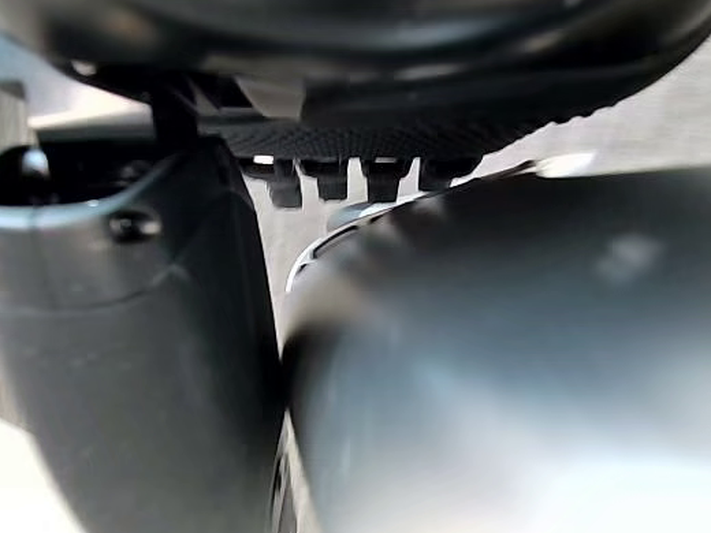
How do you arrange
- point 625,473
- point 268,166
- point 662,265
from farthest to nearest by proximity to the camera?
point 268,166 → point 662,265 → point 625,473

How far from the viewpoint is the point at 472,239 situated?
79mm

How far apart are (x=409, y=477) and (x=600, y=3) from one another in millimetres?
60

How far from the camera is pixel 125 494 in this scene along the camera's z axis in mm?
60

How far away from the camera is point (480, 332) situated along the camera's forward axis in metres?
0.065

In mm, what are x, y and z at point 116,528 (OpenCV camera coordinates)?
(-37, 40, 63)

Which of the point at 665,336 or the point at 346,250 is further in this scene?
the point at 346,250

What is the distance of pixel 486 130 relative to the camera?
0.233ft

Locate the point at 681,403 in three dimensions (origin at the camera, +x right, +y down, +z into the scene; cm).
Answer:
(3.8, 1.6, 4.7)

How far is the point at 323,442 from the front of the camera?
0.068 metres

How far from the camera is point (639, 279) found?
65 millimetres

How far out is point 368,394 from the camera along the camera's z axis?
0.065 m

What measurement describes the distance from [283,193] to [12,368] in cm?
10.1

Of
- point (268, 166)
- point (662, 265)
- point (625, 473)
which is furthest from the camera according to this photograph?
point (268, 166)

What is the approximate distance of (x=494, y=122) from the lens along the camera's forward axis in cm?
6.7

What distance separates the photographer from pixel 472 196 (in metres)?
0.089

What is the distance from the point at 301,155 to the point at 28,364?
0.218ft

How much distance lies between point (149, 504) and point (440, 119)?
0.244 ft

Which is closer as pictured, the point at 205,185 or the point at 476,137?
the point at 205,185

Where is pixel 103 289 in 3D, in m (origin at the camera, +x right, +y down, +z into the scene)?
(-0.028, 0.002, 0.046)

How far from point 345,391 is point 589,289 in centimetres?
4.3
